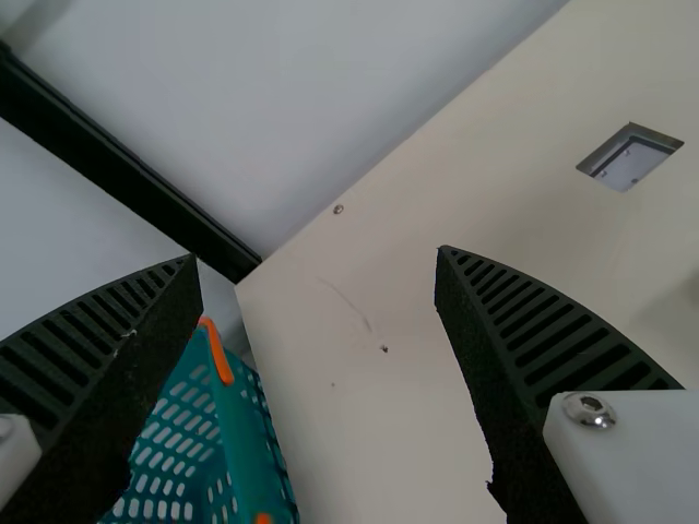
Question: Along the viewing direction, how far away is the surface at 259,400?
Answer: 42.5 centimetres

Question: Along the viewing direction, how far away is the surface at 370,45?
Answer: 48.8 centimetres

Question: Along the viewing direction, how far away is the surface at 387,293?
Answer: 41.6 centimetres

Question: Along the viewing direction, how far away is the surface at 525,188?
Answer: 40.0 centimetres

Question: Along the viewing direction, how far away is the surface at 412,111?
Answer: 55.7 centimetres

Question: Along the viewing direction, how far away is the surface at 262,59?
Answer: 45.1 centimetres

